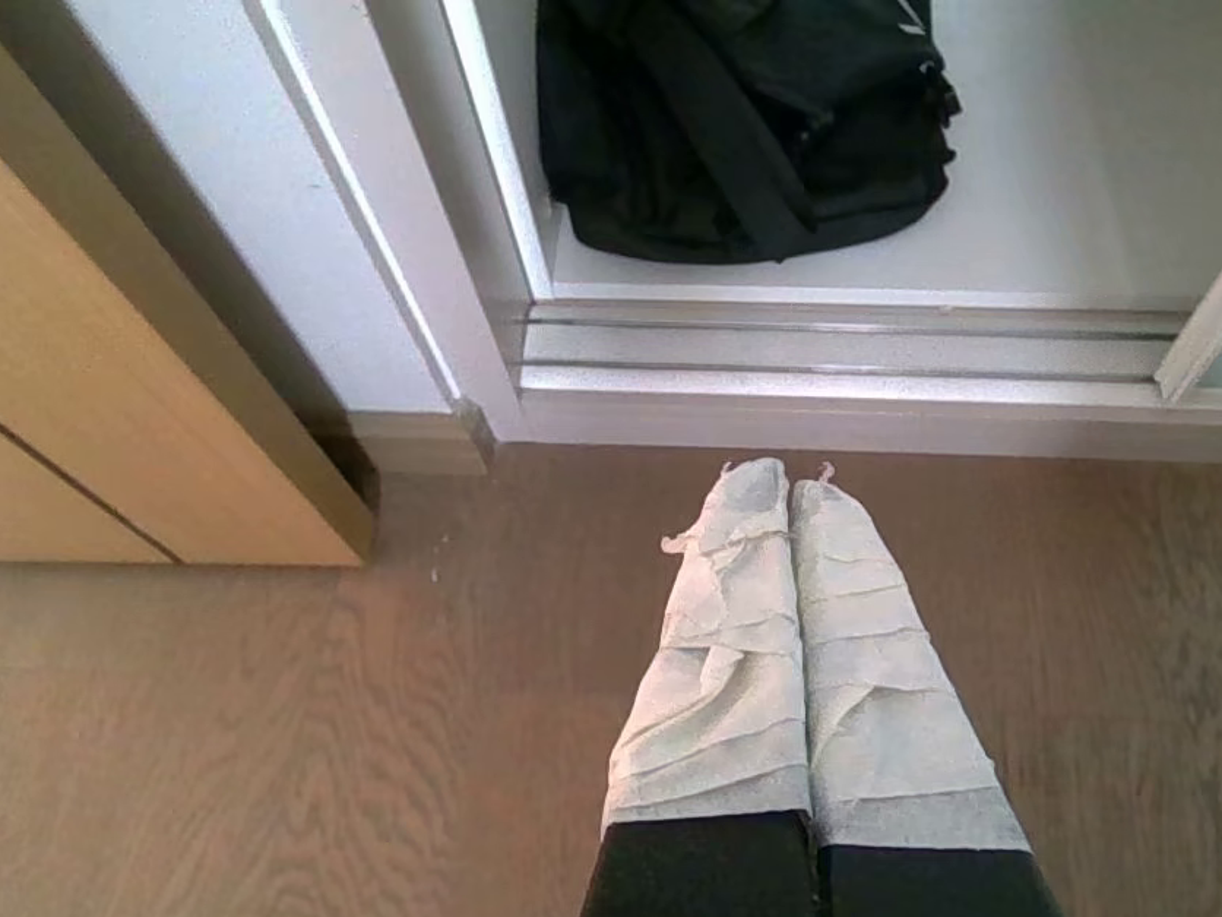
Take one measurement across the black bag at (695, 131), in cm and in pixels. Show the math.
True size ≈ 34.0 cm
Opposite edges: (541, 131), (943, 131)
Size in pixels = 943 - 541 = 402 px
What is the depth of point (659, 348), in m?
0.784
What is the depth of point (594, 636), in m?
0.755
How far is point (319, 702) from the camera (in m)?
0.740
